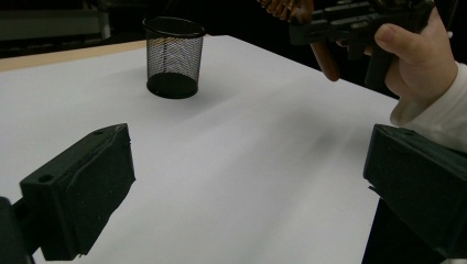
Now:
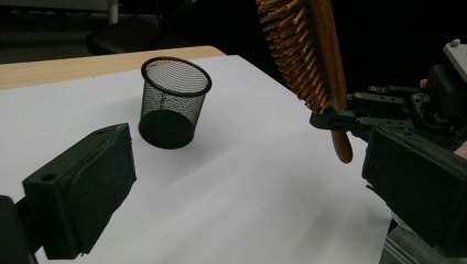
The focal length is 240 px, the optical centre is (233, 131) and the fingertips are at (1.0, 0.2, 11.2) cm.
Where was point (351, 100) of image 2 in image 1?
[323, 13]
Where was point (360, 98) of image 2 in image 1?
[330, 10]
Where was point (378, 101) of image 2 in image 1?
[346, 9]
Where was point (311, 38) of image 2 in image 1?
out of view
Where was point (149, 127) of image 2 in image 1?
[156, 84]
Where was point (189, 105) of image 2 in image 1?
[190, 58]
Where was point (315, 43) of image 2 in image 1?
out of view
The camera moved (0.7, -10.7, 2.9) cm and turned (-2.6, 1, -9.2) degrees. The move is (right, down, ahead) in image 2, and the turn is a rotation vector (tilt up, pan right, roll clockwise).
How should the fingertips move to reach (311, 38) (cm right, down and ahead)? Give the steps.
Match in image 1: out of view, so can't triangulate
Depth by eye ≈ 16.6 cm
Right of the camera ≈ 5.4 cm
Down from the camera ≈ -6.6 cm
From the fingertips = (right, down, depth) - fingertips = (5.4, -6.6, 16.6) - (1.0, 0.2, 11.2) = (4.4, -6.8, 5.4) cm
Between the fingers? no
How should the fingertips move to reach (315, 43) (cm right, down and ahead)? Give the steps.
Match in image 1: out of view, so can't triangulate
Depth by eye ≈ 16.7 cm
Right of the camera = (x - centre x) × depth / focal length = (315 - 233) × 16.7 / 240 = 5.7 cm
Down from the camera = (y - centre y) × depth / focal length = (43 - 131) × 16.7 / 240 = -6.1 cm
From the fingertips = (right, down, depth) - fingertips = (5.7, -6.1, 16.7) - (1.0, 0.2, 11.2) = (4.7, -6.3, 5.5) cm
Between the fingers? no
